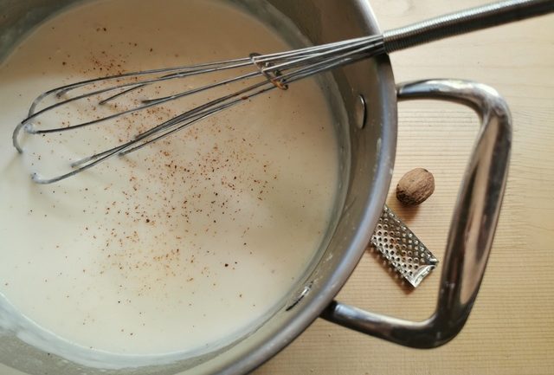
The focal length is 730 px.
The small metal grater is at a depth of 40.8 cm.
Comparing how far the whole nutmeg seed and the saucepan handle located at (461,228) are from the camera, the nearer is the saucepan handle.
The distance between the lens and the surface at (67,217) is 42.9 cm.
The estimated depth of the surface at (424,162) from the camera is 42.8 cm.
